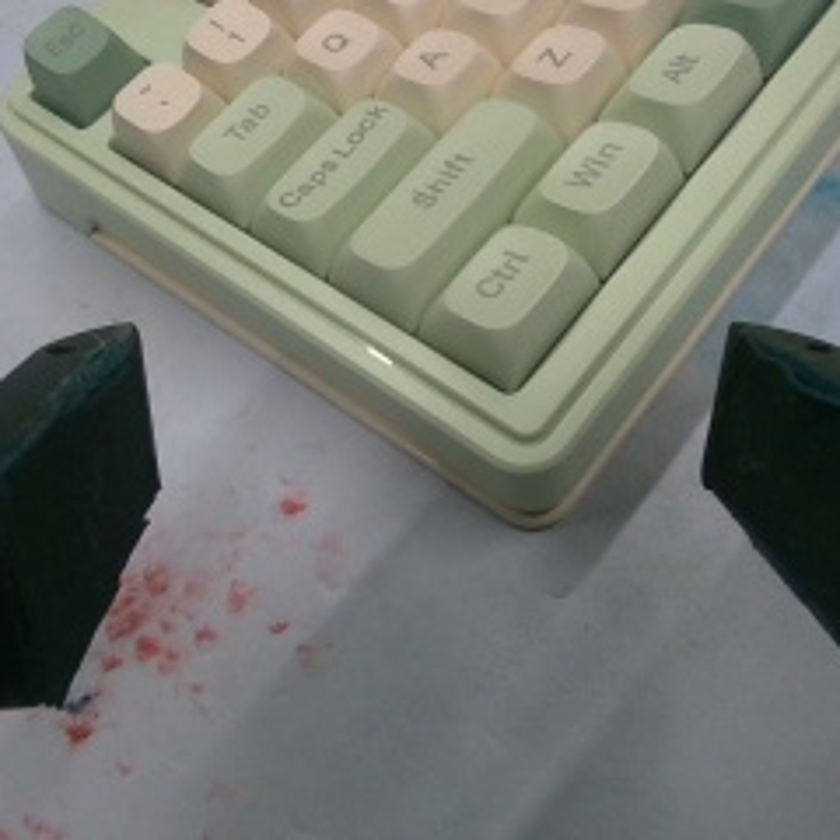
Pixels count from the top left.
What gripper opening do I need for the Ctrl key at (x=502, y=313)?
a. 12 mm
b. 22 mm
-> b
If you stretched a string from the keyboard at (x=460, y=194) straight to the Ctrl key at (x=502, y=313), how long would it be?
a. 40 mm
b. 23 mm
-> b
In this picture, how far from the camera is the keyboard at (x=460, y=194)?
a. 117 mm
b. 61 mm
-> a
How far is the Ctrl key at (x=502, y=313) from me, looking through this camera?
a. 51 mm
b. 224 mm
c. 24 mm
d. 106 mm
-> d
